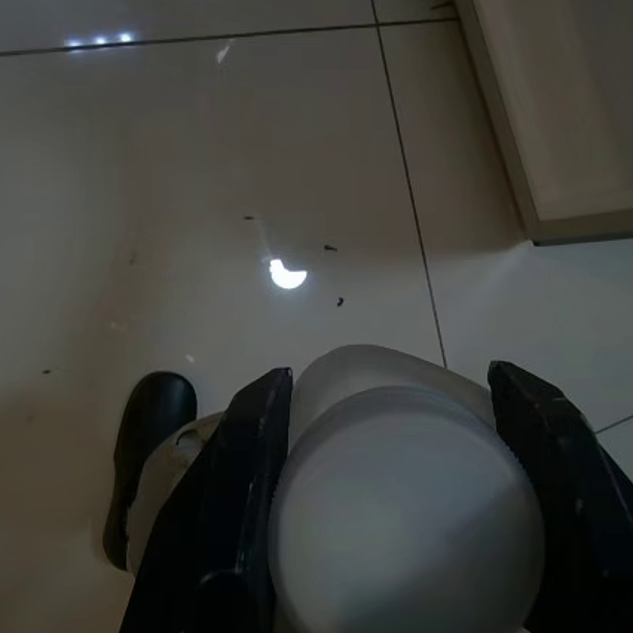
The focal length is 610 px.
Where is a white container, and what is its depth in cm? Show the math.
Location: (403, 534)
Opposite edges: (275, 496), (543, 542)
Size in pixels = √((543 − 275)² + (542 − 496)²) = 272 px
Physical size ≈ 3.4 cm
Depth = focal length × physical size ÷ size in pixels = 610 × 3.4 ÷ 272 = 7.6 cm
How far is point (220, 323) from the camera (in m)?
0.645
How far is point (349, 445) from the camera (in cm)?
7.6
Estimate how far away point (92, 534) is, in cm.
60.4
